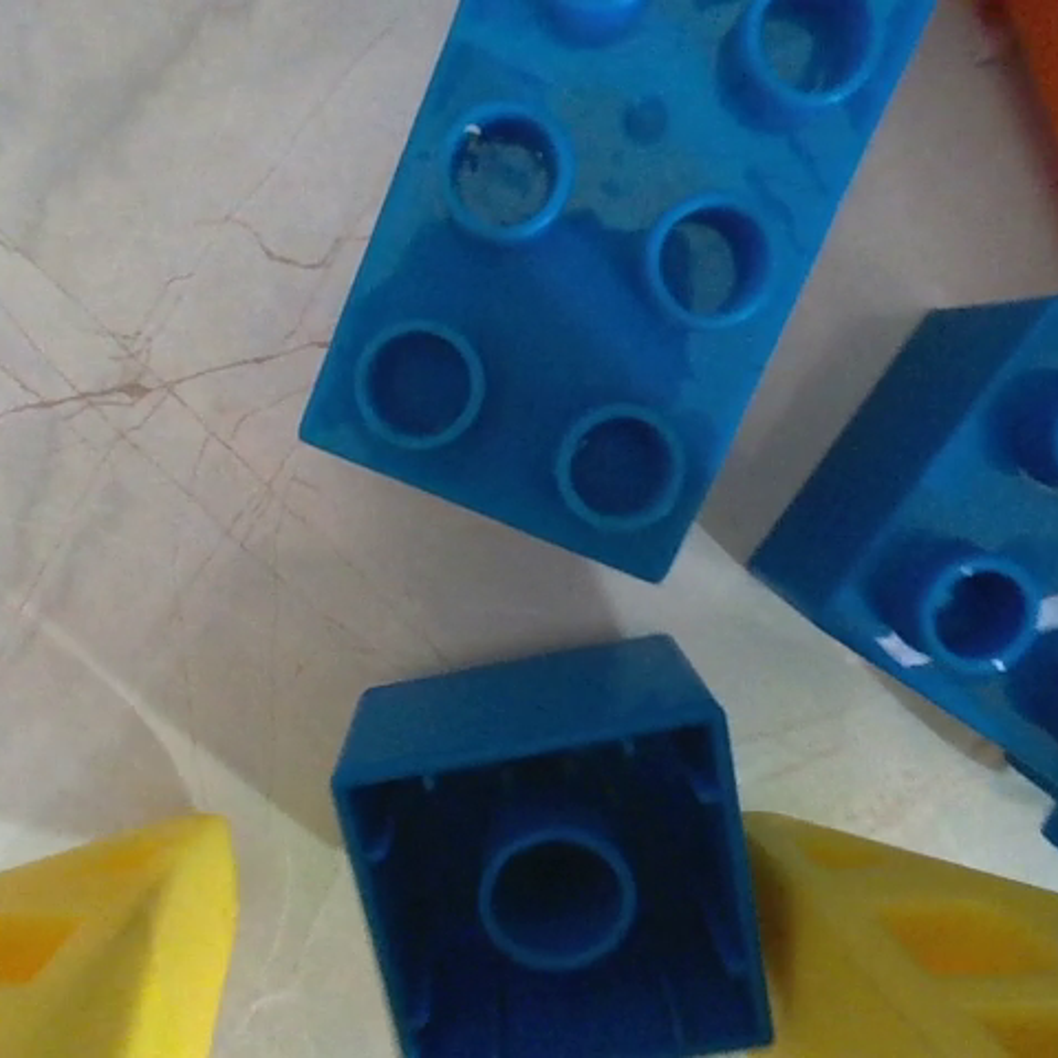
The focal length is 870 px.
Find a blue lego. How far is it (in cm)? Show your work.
Location: (538, 805)
Edges: (362, 896), (742, 834)
Span in pixels = √((742 - 362)² + (896 - 834)²) = 385 px
Physical span ≈ 3.2 cm
Distance = focal length · physical span / span in pixels = 870 · 3.2 / 385 = 7.2 cm
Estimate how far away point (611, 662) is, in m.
0.083
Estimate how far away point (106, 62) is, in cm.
8.0
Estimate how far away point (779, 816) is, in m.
0.088
